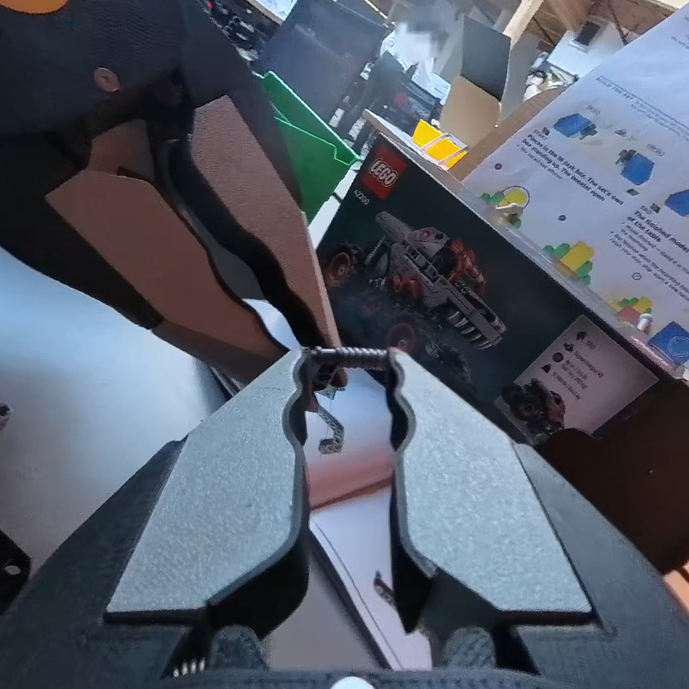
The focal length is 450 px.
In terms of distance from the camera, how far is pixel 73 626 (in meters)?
0.057

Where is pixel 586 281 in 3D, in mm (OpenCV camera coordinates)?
(217, -53, 412)

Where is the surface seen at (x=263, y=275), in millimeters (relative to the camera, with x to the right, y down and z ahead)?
(-28, -23, 163)

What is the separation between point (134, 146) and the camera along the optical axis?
0.155 meters

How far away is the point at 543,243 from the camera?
0.438 m

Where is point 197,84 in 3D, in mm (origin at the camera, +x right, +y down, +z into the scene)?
(-44, -76, 147)

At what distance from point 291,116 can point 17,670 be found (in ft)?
1.909

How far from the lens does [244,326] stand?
0.479 feet

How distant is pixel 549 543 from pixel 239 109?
15.0 centimetres

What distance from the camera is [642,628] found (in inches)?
2.24

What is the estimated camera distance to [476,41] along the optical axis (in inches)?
79.05

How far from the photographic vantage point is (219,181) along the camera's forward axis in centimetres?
14.7

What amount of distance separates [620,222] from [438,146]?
2064 mm

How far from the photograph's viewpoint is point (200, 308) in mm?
139

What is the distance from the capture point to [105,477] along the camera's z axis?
18.6 cm

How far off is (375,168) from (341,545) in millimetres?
275
